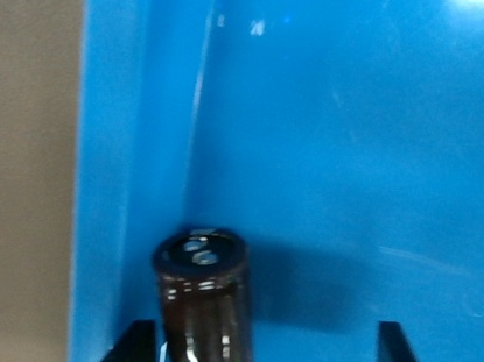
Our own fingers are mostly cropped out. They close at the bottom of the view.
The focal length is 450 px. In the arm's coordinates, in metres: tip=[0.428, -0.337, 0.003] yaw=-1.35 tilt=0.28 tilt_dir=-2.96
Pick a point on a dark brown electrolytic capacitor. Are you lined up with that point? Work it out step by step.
Dark brown electrolytic capacitor: at (207, 329)
Where the gripper would land: (267, 336)
Offset right in the image ≈ -0.016 m
Offset up in the image ≈ 0.025 m
Image right, in the arm's axes = (cos(yaw), sin(yaw)) = (cos(-1.35), sin(-1.35)) = (0.219, -0.976)
Image up, in the arm's axes = (-sin(yaw), cos(yaw)) = (0.976, 0.219)
Move = offset right · image right + offset up · image up = -0.016 · (0.219, -0.976) + 0.025 · (0.976, 0.219) = (0.021, 0.021) m
Goal = tip + move = (0.428, -0.337) + (0.021, 0.021) = (0.449, -0.316) m
Length of the move = √(0.021² + 0.021²) = 0.030 m
Lined up (within 0.02 m)? 0.030 ≥ 0.02, so no
